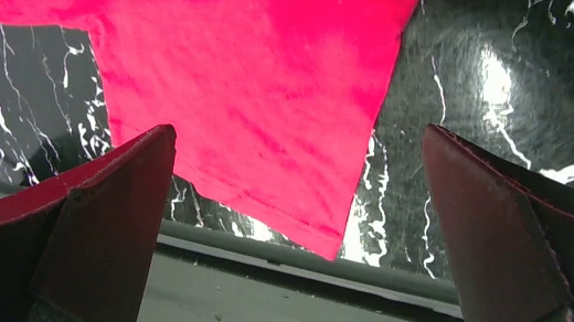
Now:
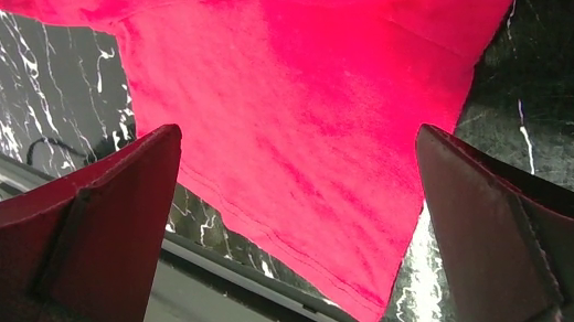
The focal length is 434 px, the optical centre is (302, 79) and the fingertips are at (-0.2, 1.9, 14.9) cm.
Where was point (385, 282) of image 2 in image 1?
[341, 217]
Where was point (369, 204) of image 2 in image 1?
[326, 152]
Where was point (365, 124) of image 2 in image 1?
[322, 86]
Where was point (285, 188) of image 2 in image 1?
[254, 150]
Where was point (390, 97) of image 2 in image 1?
[341, 63]
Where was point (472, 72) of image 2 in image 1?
[400, 39]
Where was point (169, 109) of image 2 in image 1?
[143, 94]
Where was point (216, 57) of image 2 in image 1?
[192, 44]
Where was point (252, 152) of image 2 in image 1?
[223, 123]
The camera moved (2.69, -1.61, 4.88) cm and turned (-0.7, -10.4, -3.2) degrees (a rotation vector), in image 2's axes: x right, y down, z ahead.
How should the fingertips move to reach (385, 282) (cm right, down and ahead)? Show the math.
Same point in image 1: (341, 217)
Lens distortion: small
With the camera's turn undone = (341, 217) rotated by (0.7, 10.4, 3.2) degrees = (414, 220)
Disparity in y = 220 - 282 = -62 px
Pixels from centre = 220 - 79 = 141 px
Depth = (focal length * move down - pixels from centre * move ahead) / disparity = (434 * (-1.61) - 141 * 4.88) / (-62) = (-698.74 - 688.08) / (-62) = -1386.82 / (-62) = 22.4 cm
Right of the camera = (x - centre x) * depth / focal length = (385 - 302) * 22.4 / 434 = 4.3 cm
Down from the camera = (y - centre y) * depth / focal length = (282 - 79) * 22.4 / 434 = 10.5 cm
From the fingertips = (right, down, depth) - fingertips = (4.3, 10.5, 22.4) - (-0.2, 1.9, 14.9) = (4.5, 8.6, 7.5) cm
Between the fingers? no
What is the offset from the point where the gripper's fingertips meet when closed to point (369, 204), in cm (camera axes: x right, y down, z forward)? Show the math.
Same point in image 1: (326, 152)
Lens distortion: small
With the camera's turn undone = (326, 152) rotated by (0.7, 10.4, 3.2) degrees = (402, 152)
Disparity in y = 152 - 204 = -52 px
Pixels from centre = 152 - 79 = 73 px
Depth = (focal length * move down - pixels from centre * move ahead) / disparity = (434 * (-1.61) - 73 * 4.88) / (-52) = (-698.74 - 356.24) / (-52) = -1054.98 / (-52) = 20.3 cm
Right of the camera = (x - centre x) * depth / focal length = (369 - 302) * 20.3 / 434 = 3.1 cm
Down from the camera = (y - centre y) * depth / focal length = (204 - 79) * 20.3 / 434 = 5.8 cm
From the fingertips = (right, down, depth) - fingertips = (3.1, 5.8, 20.3) - (-0.2, 1.9, 14.9) = (3.3, 3.9, 5.4) cm
Between the fingers? no
